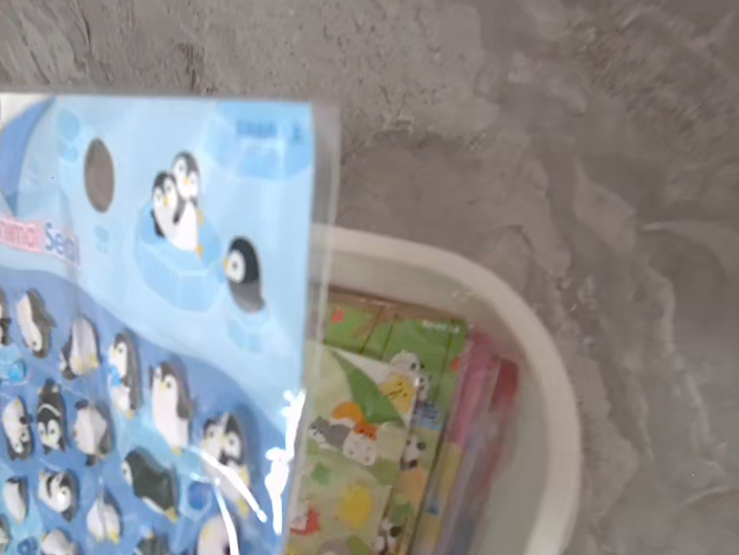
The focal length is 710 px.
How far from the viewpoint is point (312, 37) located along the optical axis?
1.047 ft

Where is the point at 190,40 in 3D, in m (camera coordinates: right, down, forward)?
(-0.092, -0.110, 0.359)

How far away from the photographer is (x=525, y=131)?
0.260 m

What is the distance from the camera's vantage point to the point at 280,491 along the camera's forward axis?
0.295ft

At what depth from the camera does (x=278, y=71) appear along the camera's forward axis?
323 millimetres

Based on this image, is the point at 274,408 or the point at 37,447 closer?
the point at 274,408

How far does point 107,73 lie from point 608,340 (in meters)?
0.295

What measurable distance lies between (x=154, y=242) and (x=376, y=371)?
111 millimetres

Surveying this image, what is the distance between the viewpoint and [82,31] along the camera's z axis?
16.14 inches

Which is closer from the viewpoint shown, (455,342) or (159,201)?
(159,201)

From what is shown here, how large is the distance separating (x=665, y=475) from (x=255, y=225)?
159 mm

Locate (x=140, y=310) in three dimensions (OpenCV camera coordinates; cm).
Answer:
(-3.5, 0.4, 10.3)

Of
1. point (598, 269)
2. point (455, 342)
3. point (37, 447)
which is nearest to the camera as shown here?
point (37, 447)

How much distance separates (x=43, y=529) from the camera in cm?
11.0

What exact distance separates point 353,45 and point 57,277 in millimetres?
218

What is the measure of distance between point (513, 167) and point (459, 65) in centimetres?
4.6

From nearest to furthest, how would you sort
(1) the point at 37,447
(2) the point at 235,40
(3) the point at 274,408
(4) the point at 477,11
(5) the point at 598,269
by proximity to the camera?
(3) the point at 274,408 < (1) the point at 37,447 < (5) the point at 598,269 < (4) the point at 477,11 < (2) the point at 235,40

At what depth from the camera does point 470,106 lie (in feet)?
0.898

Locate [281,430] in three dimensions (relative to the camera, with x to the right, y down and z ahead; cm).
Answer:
(-1.2, 1.9, 9.0)

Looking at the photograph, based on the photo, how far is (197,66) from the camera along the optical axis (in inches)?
13.82

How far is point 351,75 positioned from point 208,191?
217 millimetres

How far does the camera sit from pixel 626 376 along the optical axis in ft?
0.725

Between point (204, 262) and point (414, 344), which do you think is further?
point (414, 344)
